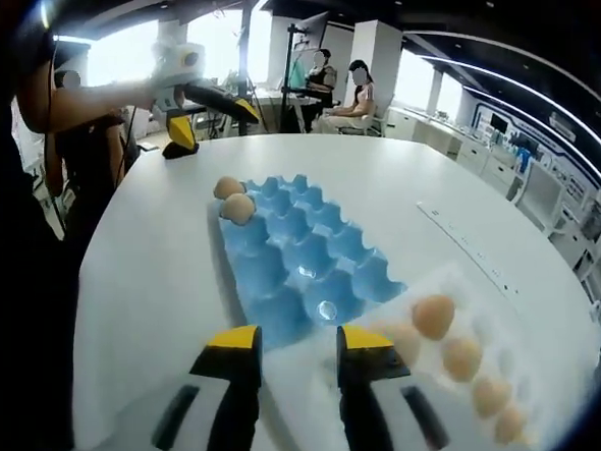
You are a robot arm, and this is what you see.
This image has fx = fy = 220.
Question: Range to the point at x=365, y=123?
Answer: 1.941 m

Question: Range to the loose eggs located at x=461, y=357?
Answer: 0.107 m

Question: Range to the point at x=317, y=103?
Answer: 2.045 m

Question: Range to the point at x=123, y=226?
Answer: 0.245 m

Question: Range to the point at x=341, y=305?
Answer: 0.170 m

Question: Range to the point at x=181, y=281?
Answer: 0.196 m

